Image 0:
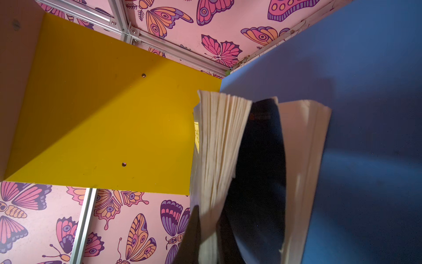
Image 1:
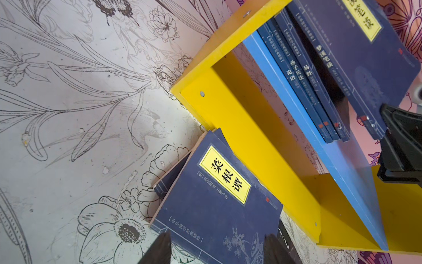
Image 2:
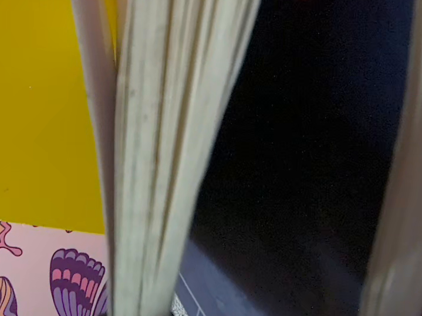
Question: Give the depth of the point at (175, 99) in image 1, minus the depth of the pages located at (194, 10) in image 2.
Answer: 22.9 cm

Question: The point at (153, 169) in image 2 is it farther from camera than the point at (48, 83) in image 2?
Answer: No

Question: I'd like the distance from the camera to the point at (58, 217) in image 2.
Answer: Around 24.3 cm

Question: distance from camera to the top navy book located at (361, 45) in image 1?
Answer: Around 22.8 cm

